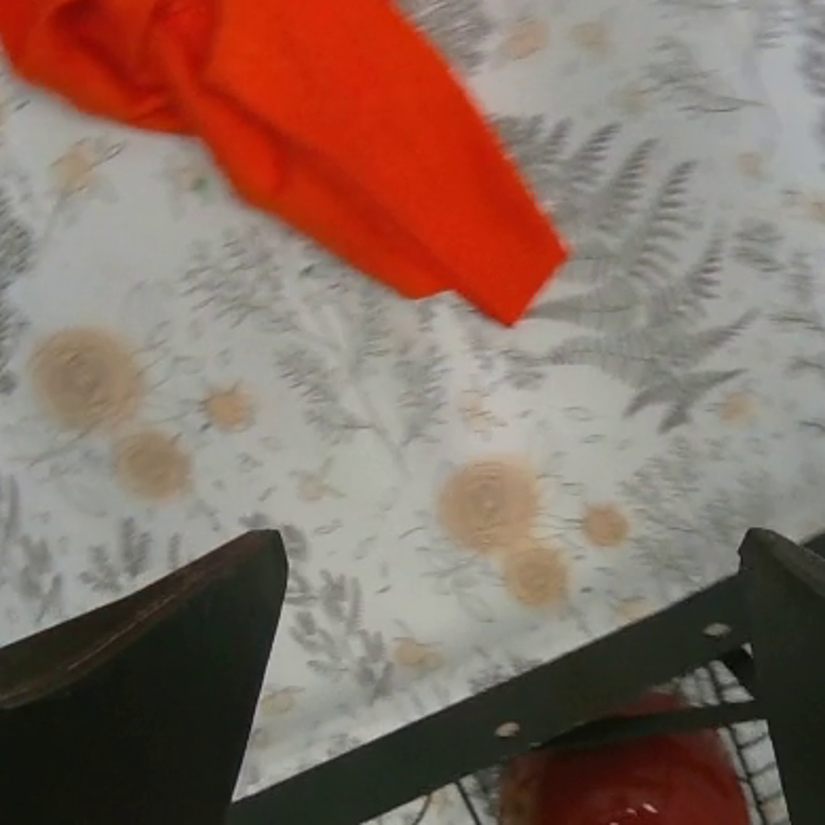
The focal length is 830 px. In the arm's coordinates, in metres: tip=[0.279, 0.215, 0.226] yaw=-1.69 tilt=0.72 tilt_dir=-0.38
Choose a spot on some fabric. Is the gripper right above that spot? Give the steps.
Fabric: at (260, 41)
Where the gripper would land: (407, 397)
Error right in the picture ≈ -0.051 m
Error up in the picture ≈ 0.128 m
Picture right, in the arm's axes = (cos(yaw), sin(yaw)) = (cos(-1.69), sin(-1.69)) = (-0.119, -0.993)
Picture up, in the arm's axes = (-sin(yaw), cos(yaw)) = (0.993, -0.119)
Move = error right · picture right + error up · picture up = -0.051 · (-0.119, -0.993) + 0.128 · (0.993, -0.119) = (0.133, 0.035) m
Goal = tip + move = (0.279, 0.215) + (0.133, 0.035) = (0.412, 0.250) m
Distance to move = √(0.133² + 0.035²) = 0.138 m
Lined up (within 0.02 m)? 0.138 ≥ 0.02, so no
